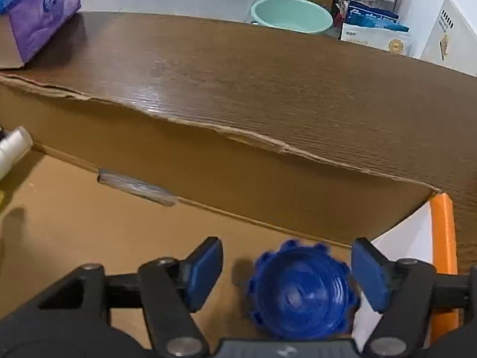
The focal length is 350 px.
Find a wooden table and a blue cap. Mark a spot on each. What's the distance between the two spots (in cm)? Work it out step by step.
Wooden table: pixel (334, 88), depth ≈ 30.0 cm
Blue cap: pixel (301, 295), depth ≈ 16.0 cm
Gap in the image plane ≈ 13.5 cm
Depth gap = 30.0 − 16.0 = 14.0 cm
Total distance = √(gap in the image plane² + depth gap²) = √(13.5² + 14.0²) = 19.4 cm
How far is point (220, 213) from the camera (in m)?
0.200
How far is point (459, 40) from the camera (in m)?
0.941
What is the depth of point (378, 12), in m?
1.569
